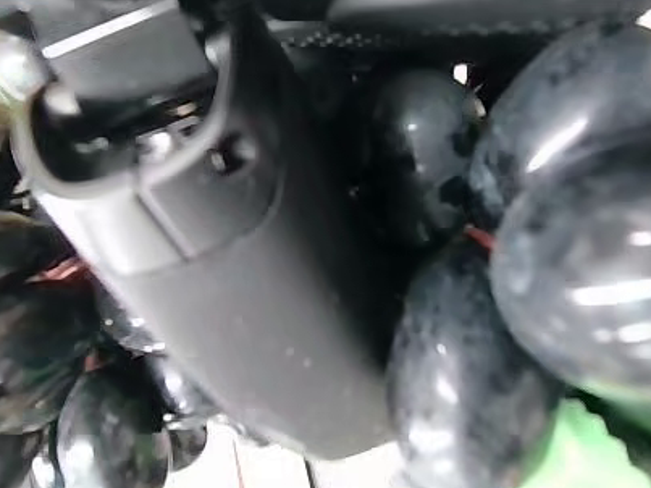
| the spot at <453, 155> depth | 7 cm. |
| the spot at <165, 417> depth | 10 cm. |
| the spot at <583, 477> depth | 7 cm. |
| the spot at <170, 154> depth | 5 cm. |
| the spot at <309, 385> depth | 7 cm. |
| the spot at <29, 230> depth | 9 cm. |
